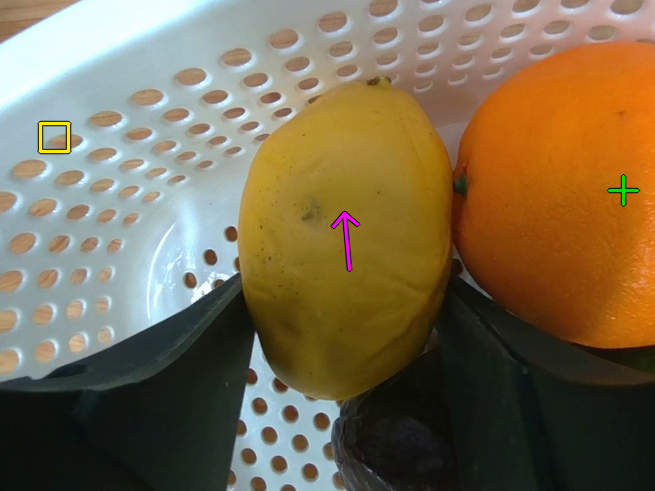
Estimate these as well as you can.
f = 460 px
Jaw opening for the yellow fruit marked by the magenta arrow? In reality, the yellow fruit marked by the magenta arrow is 0.054 meters wide.
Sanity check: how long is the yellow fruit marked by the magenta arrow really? Physically, the yellow fruit marked by the magenta arrow is about 0.083 meters in length.
